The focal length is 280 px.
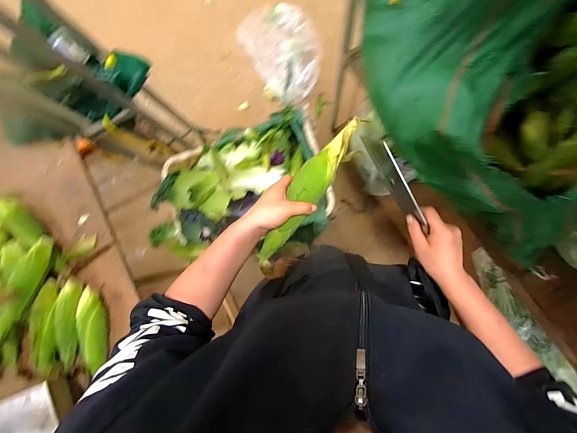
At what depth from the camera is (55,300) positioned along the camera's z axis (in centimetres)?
72.2

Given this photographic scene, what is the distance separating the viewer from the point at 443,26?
0.545 m

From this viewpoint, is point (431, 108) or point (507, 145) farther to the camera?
point (507, 145)

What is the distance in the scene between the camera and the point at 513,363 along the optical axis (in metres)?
0.388

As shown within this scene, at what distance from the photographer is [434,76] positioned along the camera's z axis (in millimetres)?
557

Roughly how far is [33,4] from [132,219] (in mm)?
1039

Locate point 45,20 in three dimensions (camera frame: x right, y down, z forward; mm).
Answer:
(-667, -538, 766)

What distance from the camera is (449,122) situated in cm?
53.9

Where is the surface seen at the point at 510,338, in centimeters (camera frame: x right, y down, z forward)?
(32.3, 17.8, 40.8)

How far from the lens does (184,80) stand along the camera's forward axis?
1.555 metres

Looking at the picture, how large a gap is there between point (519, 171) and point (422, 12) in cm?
38.2

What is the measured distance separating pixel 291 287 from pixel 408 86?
489mm

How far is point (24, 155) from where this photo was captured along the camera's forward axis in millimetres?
804

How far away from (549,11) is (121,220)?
177.3 cm

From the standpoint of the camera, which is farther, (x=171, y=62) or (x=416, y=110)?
(x=171, y=62)

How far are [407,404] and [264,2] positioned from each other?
188.3cm

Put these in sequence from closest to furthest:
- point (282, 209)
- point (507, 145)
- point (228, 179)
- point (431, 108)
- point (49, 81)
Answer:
point (282, 209)
point (431, 108)
point (507, 145)
point (49, 81)
point (228, 179)

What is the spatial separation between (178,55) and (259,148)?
0.849m

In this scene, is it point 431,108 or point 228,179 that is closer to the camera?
point 431,108

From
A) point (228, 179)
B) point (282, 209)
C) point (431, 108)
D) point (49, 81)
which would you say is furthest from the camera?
point (228, 179)

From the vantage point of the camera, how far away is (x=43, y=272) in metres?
0.719

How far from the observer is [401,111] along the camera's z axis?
623 millimetres

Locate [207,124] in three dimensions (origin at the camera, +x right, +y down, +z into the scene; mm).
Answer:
(-451, -512, 1558)
